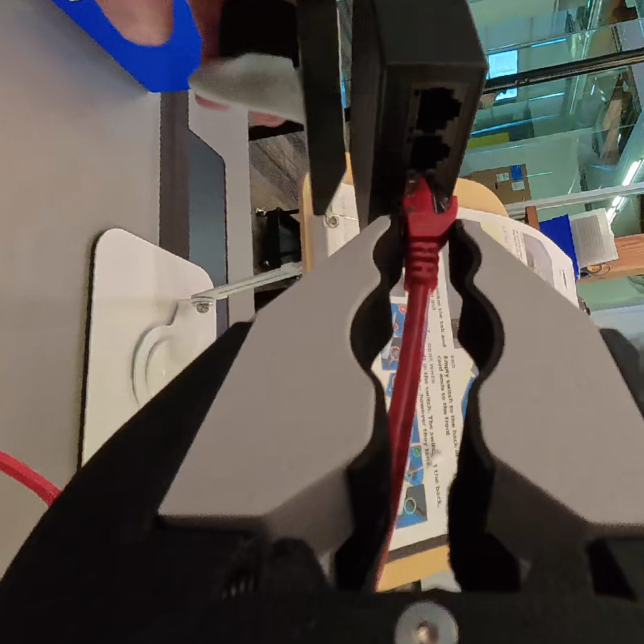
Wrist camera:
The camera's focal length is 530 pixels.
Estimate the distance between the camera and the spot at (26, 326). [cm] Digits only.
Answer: 37.6
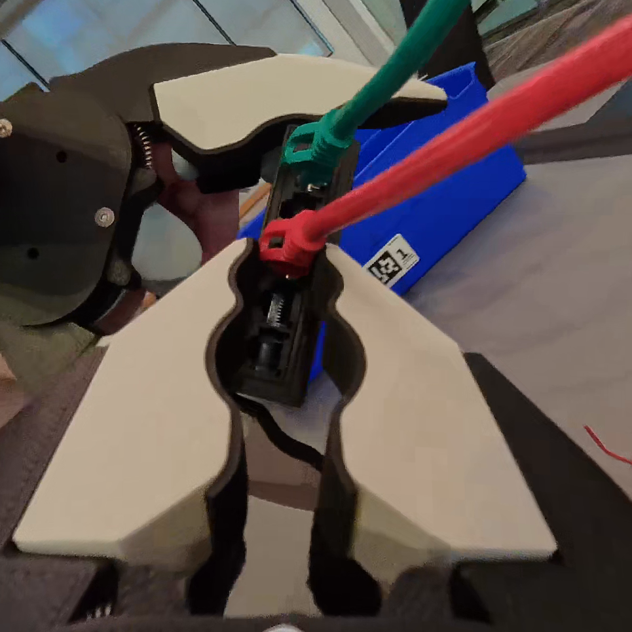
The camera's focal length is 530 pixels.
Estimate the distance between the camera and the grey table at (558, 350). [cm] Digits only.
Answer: 27.7
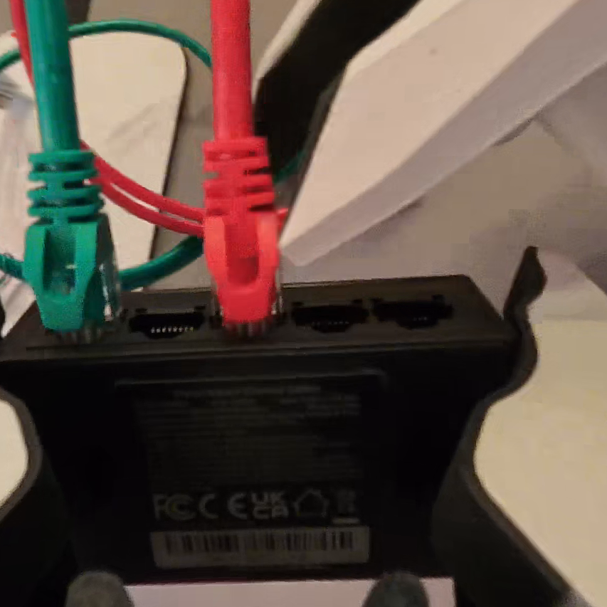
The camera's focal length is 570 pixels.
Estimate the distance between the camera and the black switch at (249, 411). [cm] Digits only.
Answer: 9.4
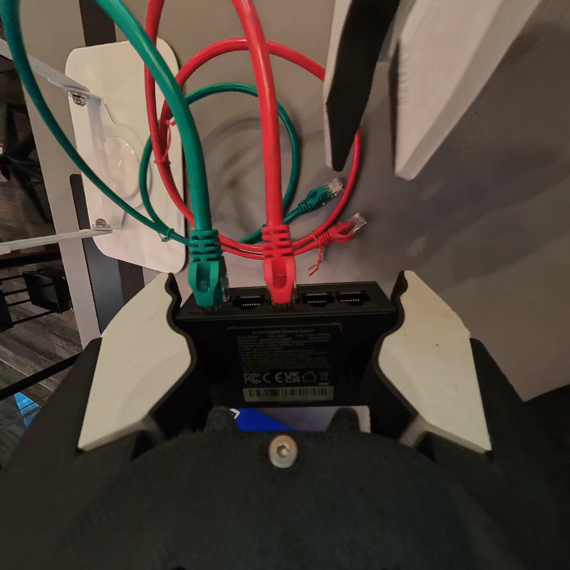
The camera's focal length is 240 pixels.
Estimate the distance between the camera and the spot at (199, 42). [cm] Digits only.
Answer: 20.7
